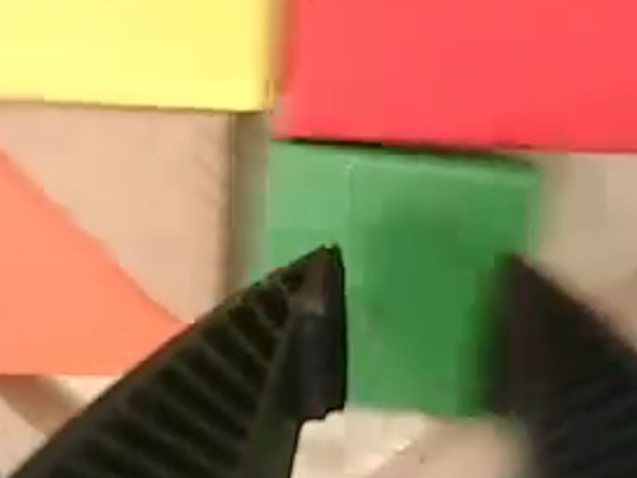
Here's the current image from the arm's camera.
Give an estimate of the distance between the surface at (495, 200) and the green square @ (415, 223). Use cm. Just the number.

1.0

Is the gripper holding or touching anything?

Its fingers are on or right over the green block, but the blur makes it hard to tell whether they are gripping it.

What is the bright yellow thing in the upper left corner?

It looks like a flat-sided yellow block or piece, only partly in view.

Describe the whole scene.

Two dark, ridged gripper fingers reach in from the bottom of a blurry close-up toward a green block. Red, yellow and orange pieces lie around it, over a pale tan background.

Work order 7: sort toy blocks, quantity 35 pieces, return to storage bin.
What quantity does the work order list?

35 pieces

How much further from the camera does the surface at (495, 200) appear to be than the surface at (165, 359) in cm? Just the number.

2.4

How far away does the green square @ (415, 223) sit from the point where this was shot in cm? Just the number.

13.3

